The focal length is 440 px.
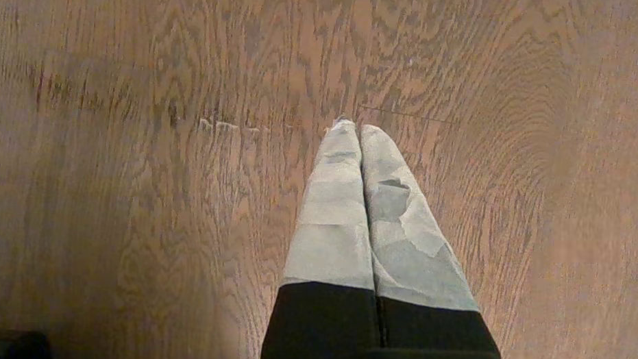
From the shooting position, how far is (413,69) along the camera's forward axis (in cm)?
56.9

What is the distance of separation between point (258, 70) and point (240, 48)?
3.6 centimetres

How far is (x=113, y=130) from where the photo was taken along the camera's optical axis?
1.839ft

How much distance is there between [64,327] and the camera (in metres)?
0.59

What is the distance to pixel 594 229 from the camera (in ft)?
2.00

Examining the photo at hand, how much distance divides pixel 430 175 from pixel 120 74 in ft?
1.38

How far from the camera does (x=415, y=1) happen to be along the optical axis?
1.829 ft

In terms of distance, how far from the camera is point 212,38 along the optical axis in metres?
0.55

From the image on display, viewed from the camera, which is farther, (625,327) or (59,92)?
(625,327)

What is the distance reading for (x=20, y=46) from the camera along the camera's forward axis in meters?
0.54

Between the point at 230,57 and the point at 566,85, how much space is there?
0.44 m

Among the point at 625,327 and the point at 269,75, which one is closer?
the point at 269,75

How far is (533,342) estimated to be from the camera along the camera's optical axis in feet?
2.05

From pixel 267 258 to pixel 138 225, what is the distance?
0.17 meters

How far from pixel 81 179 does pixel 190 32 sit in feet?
0.77

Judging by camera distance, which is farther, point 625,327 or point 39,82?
point 625,327

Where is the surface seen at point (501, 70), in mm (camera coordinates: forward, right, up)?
(575, 241, 144)

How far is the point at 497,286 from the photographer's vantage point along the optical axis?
2.008ft

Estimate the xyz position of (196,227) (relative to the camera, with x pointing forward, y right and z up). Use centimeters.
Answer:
(58.2, -16.1, -6.2)

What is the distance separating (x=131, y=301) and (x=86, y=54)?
32.6cm

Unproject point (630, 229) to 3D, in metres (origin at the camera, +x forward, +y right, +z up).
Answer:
(0.612, 0.431, -0.069)
